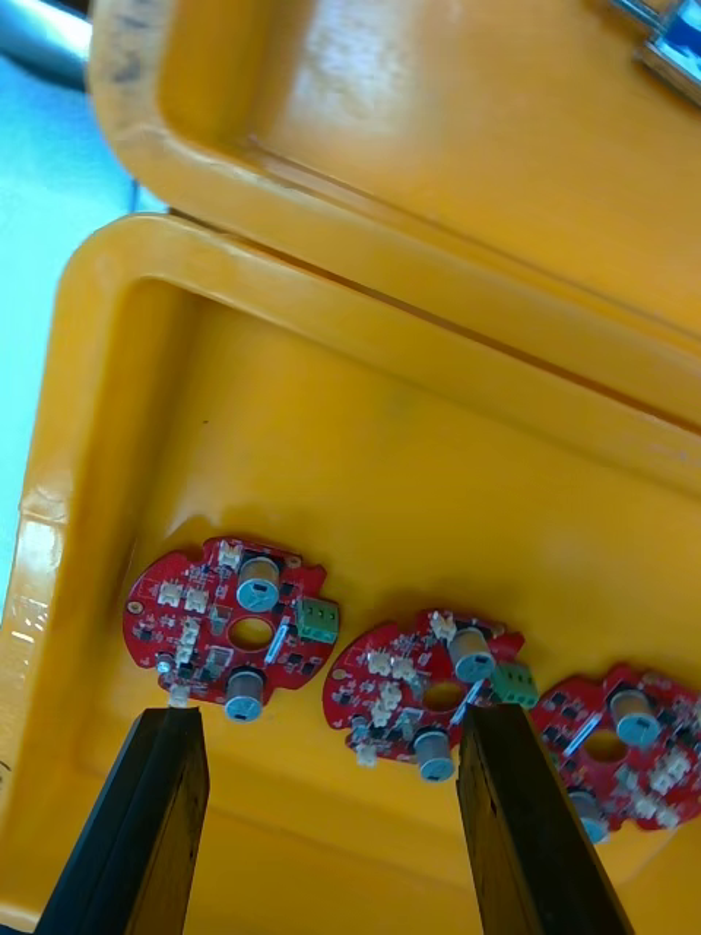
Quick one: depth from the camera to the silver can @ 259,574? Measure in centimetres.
It's roughly 21.8 centimetres from the lens.
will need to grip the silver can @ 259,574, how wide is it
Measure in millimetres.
Probably around 15 millimetres.
